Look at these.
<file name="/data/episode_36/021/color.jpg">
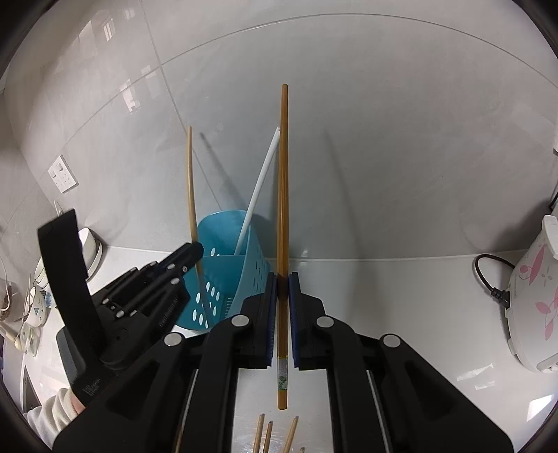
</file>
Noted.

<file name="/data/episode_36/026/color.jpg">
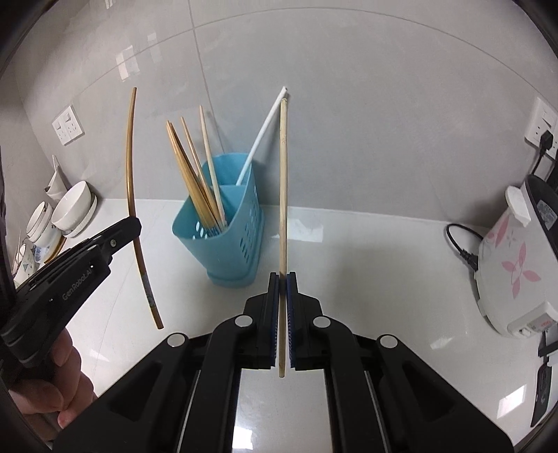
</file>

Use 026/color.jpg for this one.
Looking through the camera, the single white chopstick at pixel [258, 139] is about 0.264 m away.
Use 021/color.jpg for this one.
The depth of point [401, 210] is 0.242 m.
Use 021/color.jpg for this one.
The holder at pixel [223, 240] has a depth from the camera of 0.296 m.
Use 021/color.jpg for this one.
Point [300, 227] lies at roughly 0.297 m from the camera.
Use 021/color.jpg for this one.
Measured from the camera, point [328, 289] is 0.309 m away.
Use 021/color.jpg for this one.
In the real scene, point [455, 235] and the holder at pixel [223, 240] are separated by 0.348 m, point to point.
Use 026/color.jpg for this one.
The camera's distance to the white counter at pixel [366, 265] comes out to 0.316 m.
